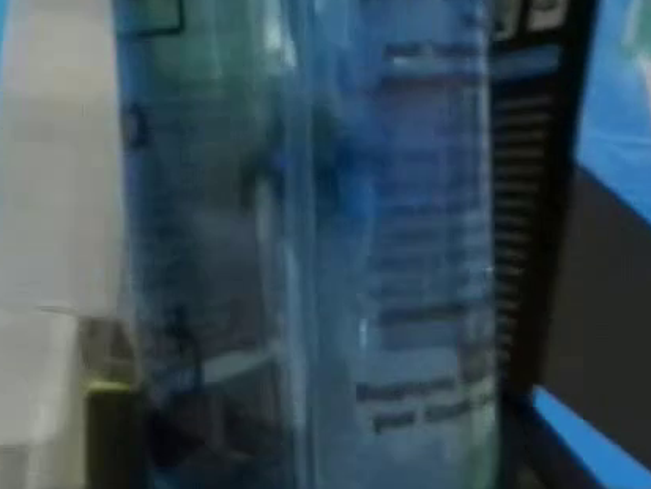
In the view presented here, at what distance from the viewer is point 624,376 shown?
0.211 m

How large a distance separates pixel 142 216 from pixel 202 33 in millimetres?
23

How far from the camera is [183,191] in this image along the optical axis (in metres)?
0.133

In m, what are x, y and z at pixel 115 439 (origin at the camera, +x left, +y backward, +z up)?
(0.026, -0.143, -0.025)

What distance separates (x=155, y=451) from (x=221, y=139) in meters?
0.039

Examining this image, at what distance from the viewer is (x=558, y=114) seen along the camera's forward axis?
0.211 m

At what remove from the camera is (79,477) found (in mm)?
192

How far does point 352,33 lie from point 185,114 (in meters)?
0.020

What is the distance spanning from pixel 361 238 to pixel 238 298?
0.015m

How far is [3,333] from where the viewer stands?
17.6 centimetres

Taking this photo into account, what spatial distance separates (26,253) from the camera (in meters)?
0.176

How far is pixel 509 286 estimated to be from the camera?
8.34 inches

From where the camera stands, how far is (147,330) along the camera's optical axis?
0.457 feet

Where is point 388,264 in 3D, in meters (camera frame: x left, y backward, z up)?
(-0.007, -0.135, -0.002)

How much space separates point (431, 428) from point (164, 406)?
3.1 centimetres

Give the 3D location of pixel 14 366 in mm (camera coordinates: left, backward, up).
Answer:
(49, -178, -19)

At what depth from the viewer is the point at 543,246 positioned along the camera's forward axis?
0.208 meters

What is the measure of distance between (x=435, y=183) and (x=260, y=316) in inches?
0.96
